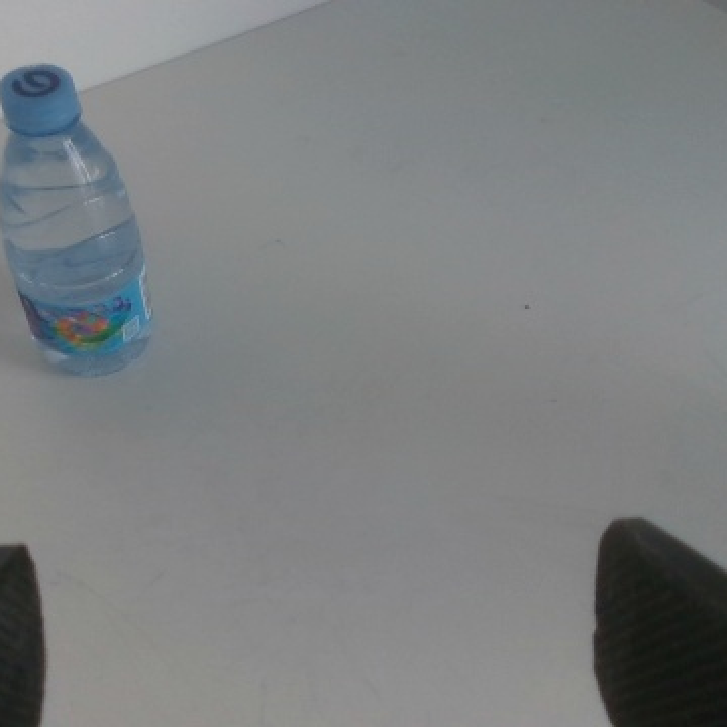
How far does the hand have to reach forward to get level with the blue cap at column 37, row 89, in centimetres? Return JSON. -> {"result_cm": 29.7}
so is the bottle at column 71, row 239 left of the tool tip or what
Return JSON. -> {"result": true}
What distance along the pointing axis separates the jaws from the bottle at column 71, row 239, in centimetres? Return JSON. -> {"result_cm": 30.4}
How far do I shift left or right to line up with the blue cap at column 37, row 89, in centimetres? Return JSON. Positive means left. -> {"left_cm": 11.2}
